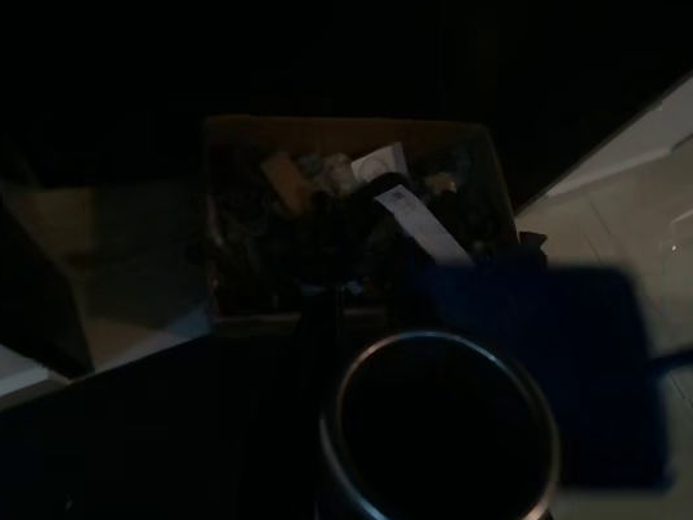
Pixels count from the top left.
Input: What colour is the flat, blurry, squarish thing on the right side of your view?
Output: Dark blue
Input: Could you estimate how much farther the spot at (345, 222) is from the camera than the spot at pixel (402, 352)? No need to be exact. Say it as you would aloud.
Output: fifty-eight centimetres
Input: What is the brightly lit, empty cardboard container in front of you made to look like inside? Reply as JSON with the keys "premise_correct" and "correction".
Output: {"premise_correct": false, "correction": "The cardboard container is dimly lit and filled with a jumble of items, not brightly lit and empty."}
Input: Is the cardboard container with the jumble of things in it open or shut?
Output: Open at the top
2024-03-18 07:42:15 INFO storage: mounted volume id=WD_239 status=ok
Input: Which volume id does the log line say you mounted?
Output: The mounted volume id is WD_239.
